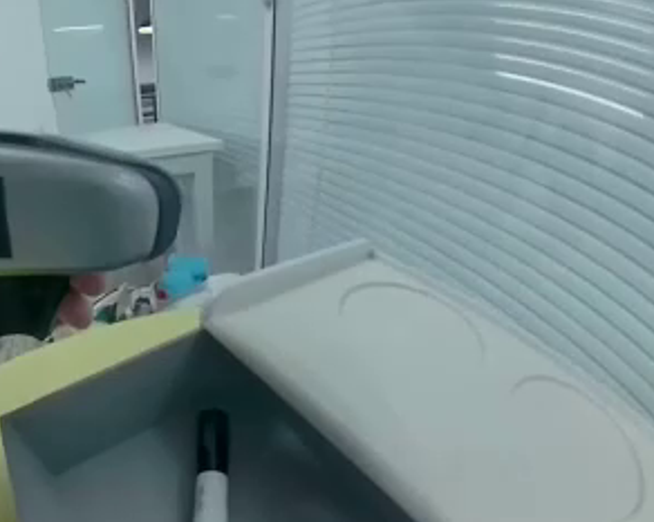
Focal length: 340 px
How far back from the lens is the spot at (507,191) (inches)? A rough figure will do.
18 inches.

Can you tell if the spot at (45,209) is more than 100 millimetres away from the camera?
No.

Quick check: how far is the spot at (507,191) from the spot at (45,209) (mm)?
489 millimetres.

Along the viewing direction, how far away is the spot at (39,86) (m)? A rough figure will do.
1.40 metres.

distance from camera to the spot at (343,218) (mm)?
724 millimetres.

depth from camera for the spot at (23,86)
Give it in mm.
1291 millimetres.

